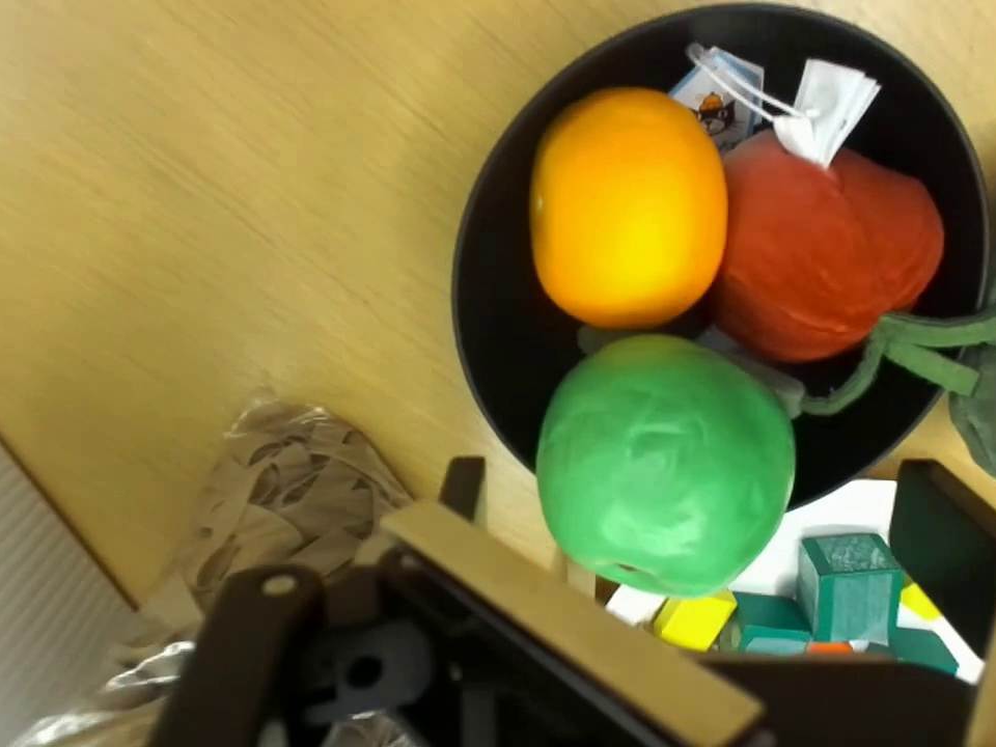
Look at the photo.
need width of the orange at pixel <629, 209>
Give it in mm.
Something like 60 mm.
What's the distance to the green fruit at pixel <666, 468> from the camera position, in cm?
Depth: 20 cm.
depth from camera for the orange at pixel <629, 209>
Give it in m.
About 0.22 m from the camera.
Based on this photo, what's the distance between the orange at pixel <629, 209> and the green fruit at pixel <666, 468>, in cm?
I'd say 7 cm.
